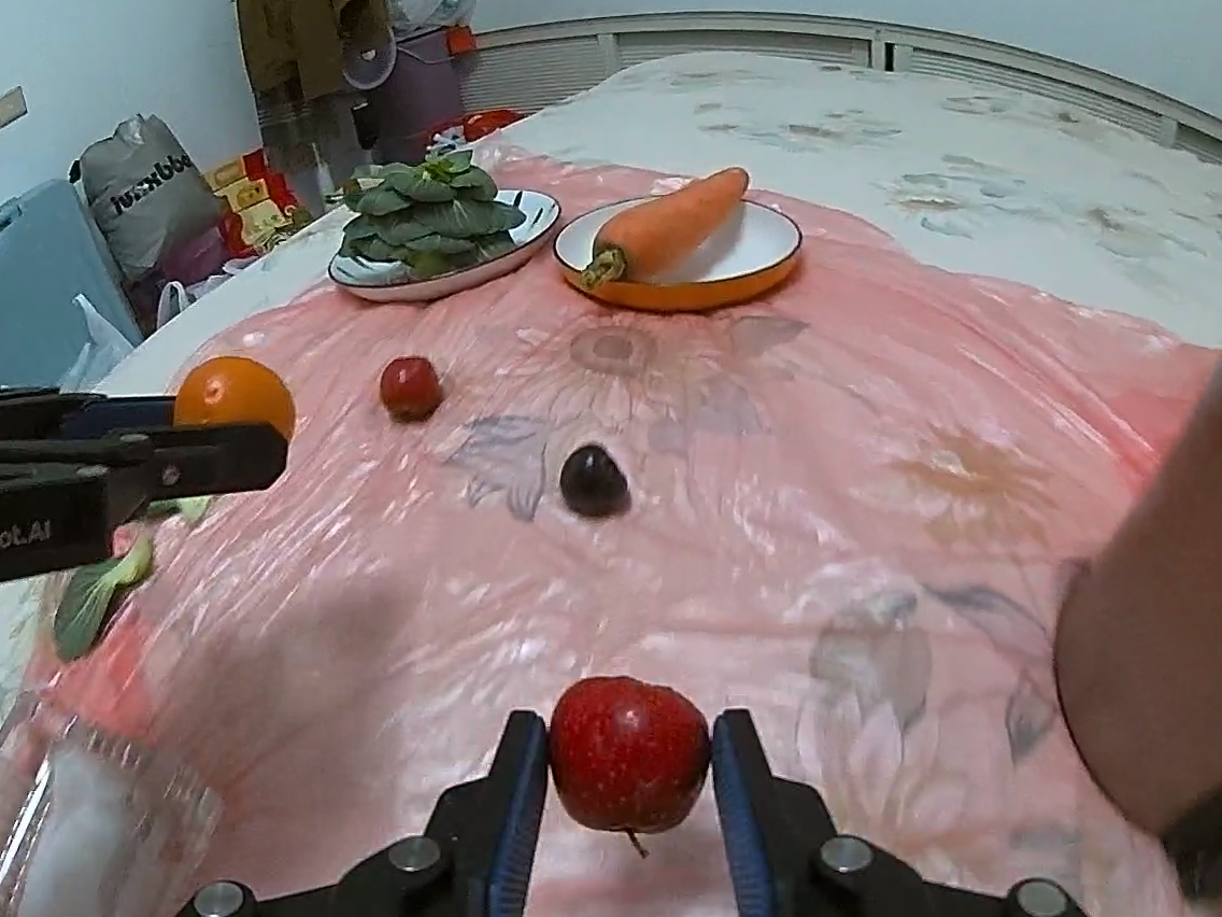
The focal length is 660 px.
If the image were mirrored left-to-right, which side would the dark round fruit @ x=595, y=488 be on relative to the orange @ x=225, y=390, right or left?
left
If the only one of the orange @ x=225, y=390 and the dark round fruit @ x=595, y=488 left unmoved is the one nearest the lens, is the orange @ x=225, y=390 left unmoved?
yes
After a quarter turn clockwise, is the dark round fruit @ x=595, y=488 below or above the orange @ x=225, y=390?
below
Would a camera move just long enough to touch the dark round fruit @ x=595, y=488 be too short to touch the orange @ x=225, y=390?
no
